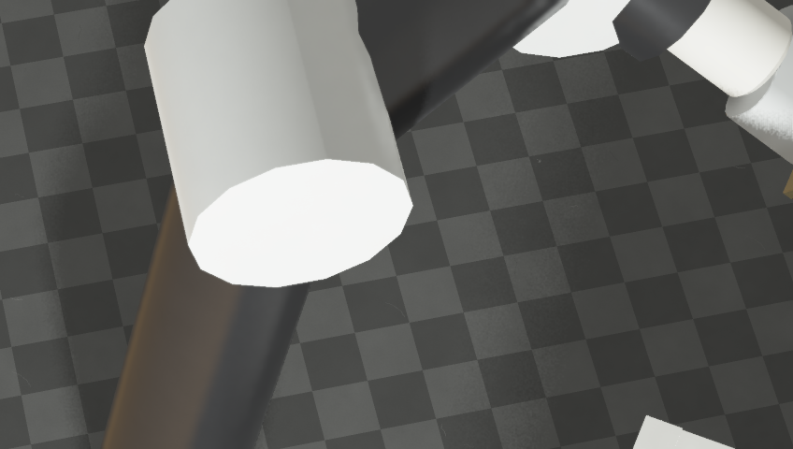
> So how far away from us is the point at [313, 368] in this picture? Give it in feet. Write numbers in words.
Six feet
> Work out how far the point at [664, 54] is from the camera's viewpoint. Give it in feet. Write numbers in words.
Six feet
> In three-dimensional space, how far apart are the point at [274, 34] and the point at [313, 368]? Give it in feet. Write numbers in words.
Two feet
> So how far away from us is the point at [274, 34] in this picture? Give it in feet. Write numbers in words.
Four feet
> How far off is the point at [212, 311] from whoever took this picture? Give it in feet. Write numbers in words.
Four feet
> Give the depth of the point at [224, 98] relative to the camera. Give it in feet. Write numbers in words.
Four feet
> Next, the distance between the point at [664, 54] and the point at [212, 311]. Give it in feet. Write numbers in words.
Two feet
